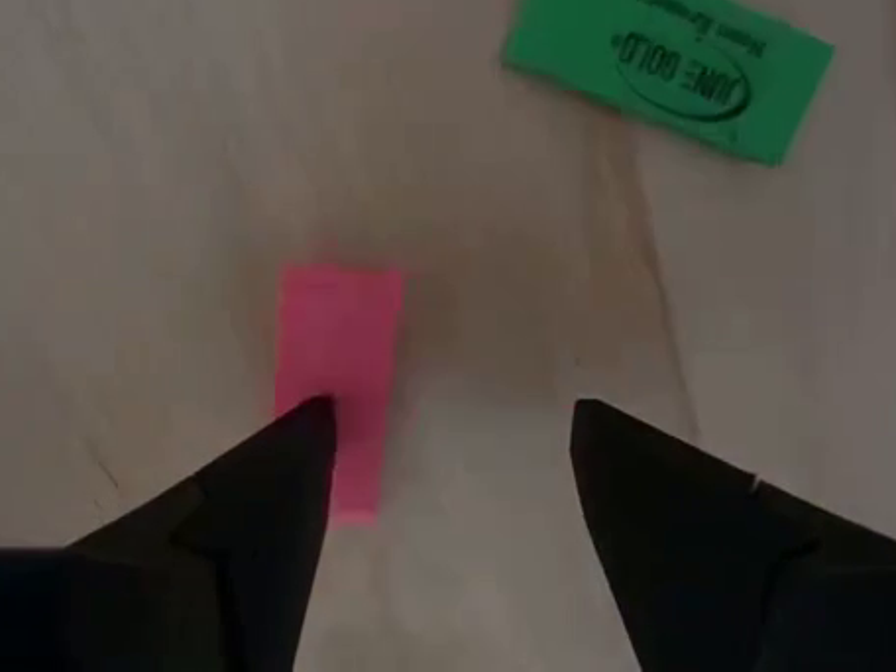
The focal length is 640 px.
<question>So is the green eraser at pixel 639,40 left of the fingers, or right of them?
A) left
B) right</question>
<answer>B) right</answer>
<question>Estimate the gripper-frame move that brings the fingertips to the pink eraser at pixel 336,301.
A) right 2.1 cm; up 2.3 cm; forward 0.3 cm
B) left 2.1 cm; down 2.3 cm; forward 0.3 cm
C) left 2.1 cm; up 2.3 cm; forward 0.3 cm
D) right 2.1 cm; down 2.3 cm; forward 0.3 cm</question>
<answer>C) left 2.1 cm; up 2.3 cm; forward 0.3 cm</answer>
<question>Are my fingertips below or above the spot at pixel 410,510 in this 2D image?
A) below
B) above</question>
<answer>B) above</answer>
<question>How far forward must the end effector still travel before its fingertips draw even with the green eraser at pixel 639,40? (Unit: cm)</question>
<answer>1.1 cm</answer>
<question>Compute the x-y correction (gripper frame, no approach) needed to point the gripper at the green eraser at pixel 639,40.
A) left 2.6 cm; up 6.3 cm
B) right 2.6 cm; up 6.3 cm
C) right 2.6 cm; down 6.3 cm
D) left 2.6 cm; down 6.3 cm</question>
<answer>B) right 2.6 cm; up 6.3 cm</answer>
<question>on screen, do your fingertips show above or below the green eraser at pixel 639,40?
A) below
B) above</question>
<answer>A) below</answer>
